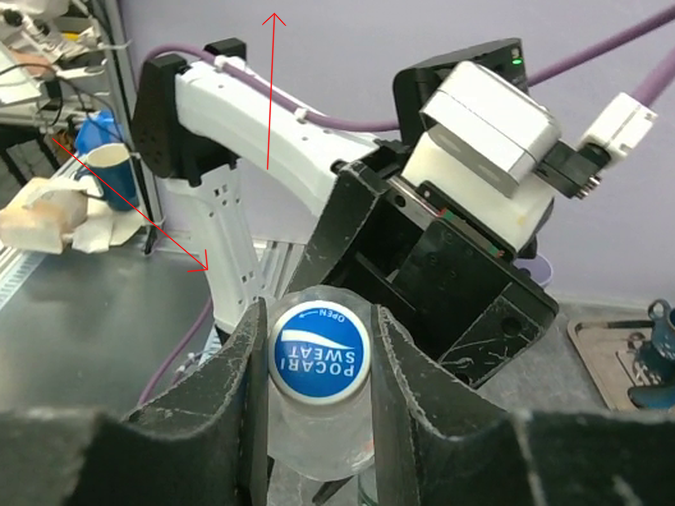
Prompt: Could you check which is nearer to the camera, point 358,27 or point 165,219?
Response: Point 358,27

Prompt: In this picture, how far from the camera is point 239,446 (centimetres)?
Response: 4.1 cm

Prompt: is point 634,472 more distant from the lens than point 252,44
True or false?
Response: False

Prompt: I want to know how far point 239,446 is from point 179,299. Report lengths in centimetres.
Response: 81.1 cm

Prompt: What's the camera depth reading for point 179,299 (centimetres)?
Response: 81.1 cm

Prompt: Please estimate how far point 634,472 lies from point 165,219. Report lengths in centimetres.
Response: 94.9 cm

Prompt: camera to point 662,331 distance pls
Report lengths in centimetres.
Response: 76.3 cm

